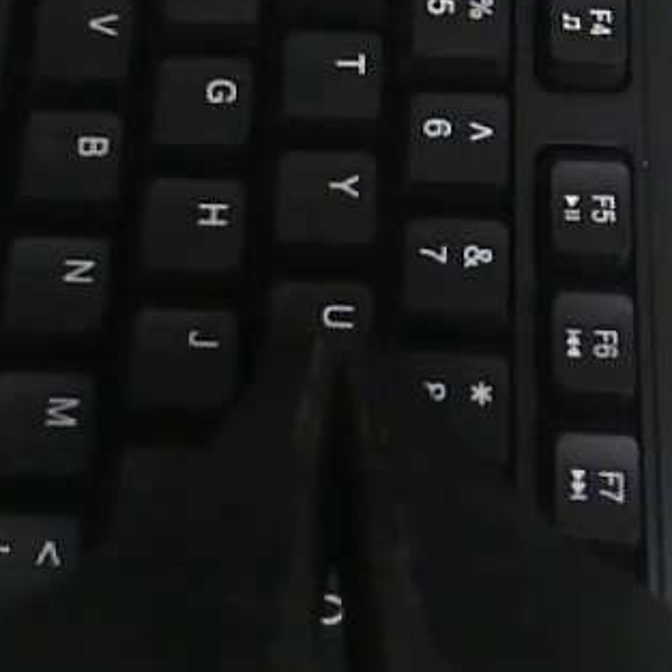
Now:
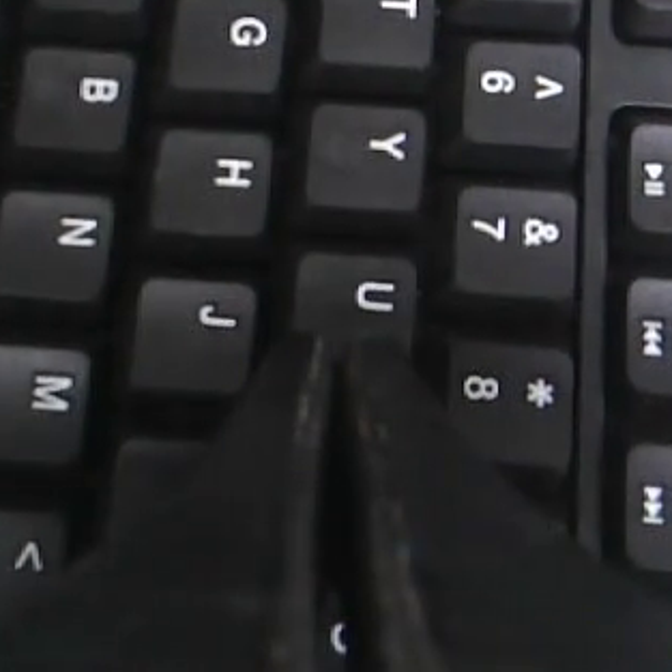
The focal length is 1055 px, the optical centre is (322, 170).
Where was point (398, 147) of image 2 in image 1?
[353, 187]
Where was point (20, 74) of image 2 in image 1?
[24, 134]
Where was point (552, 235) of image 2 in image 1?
[488, 258]
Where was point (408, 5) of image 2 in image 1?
[359, 63]
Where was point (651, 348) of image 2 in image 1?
[573, 351]
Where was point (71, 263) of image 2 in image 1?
[74, 298]
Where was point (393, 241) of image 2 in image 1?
[352, 268]
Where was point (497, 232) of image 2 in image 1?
[440, 258]
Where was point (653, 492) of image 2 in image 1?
[578, 474]
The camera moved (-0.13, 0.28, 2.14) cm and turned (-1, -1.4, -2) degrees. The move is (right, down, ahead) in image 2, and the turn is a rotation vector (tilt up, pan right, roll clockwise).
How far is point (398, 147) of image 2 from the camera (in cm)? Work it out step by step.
Same point in image 1: (353, 187)
Lens distortion: small
Without the rotation = (353, 187) rotated by (1, 1.4, 2) degrees = (379, 170)
Parallax in y = 170 - 147 = 23 px
Pixels from centre = 170 - 170 = 0 px
Depth = (focal length · move down - pixels from centre · move ahead) / parallax = (1055 · 0.28 - 0 · 2.14) / 23 = (295.4 - 0) / 23 = 295.4 / 23 = 12.8 cm
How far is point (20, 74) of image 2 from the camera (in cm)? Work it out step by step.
Same point in image 1: (24, 134)
Lens distortion: small
Without the rotation = (24, 134) rotated by (1, 1.4, 2) degrees = (53, 106)
Parallax in x = 53 - 20 = 33 px
Pixels from centre = 53 - 322 = -269 px
Depth = (focal length · move right - pixels from centre · move ahead) / parallax = (1055 · (-0.13) - (-269) · 2.14) / 33 = (-137.15 - (-575.66)) / 33 = 438.51 / 33 = 13.3 cm
